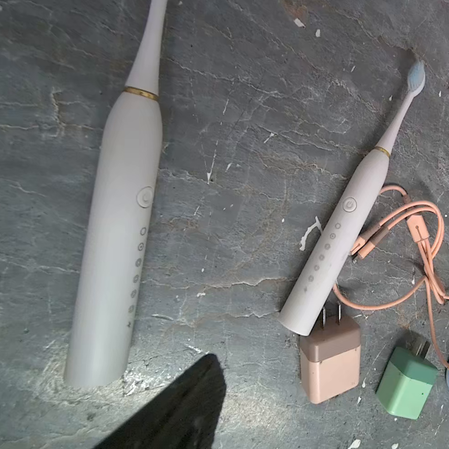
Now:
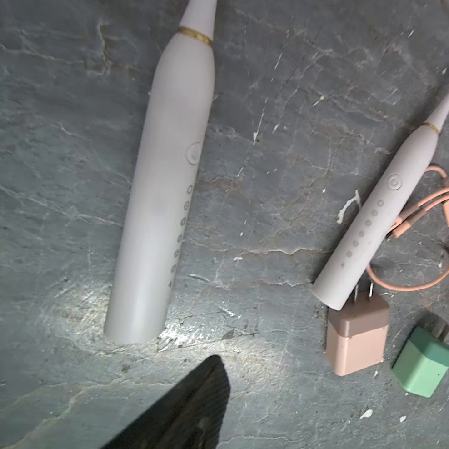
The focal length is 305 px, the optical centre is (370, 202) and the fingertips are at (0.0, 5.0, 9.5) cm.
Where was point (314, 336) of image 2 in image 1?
[288, 366]
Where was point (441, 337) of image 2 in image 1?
[421, 355]
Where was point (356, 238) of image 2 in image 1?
[316, 262]
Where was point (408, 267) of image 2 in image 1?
[379, 287]
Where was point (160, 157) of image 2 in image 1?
[112, 204]
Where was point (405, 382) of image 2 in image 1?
[388, 405]
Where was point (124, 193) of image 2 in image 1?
[82, 241]
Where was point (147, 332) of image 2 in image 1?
[108, 375]
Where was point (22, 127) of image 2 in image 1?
out of view
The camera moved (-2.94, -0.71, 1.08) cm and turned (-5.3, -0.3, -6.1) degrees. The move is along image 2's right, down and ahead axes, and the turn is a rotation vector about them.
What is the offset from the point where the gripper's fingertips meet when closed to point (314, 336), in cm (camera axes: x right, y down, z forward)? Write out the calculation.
Match in image 1: (288, 366)
Lens distortion: small
Without the rotation = (288, 366) rotated by (5.3, 0.3, 6.1) degrees = (278, 322)
Parallax in x = 278 - 314 = -36 px
Pixels from centre = 278 - 370 = -92 px
Depth = (focal length · move right - pixels from centre · move ahead) / parallax = (305 · (-2.94) - (-92) · 1.08) / (-36) = (-896.7 - (-99.36)) / (-36) = -797.34 / (-36) = 22.1 cm
Right of the camera ≈ -4.1 cm
Down from the camera ≈ 9.1 cm
Offset = (right, down, depth) - fingertips = (-4.1, 9.1, 22.1) - (0.0, 5.0, 9.5) = (-4.1, 4.1, 12.6) cm
Between the fingers? no
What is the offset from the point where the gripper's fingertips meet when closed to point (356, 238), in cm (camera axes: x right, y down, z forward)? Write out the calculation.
Match in image 1: (316, 262)
Lens distortion: small
Without the rotation = (316, 262) rotated by (5.3, 0.3, 6.1) degrees = (314, 227)
Parallax in x = 314 - 356 = -42 px
Pixels from centre = 314 - 370 = -56 px
Depth = (focal length · move right - pixels from centre · move ahead) / parallax = (305 · (-2.94) - (-56) · 1.08) / (-42) = (-896.7 - (-60.48)) / (-42) = -836.22 / (-42) = 19.9 cm
Right of the camera ≈ -1.0 cm
Down from the camera ≈ 2.2 cm
Offset = (right, down, depth) - fingertips = (-1.0, 2.2, 19.9) - (0.0, 5.0, 9.5) = (-1.0, -2.8, 10.4) cm
Between the fingers? no
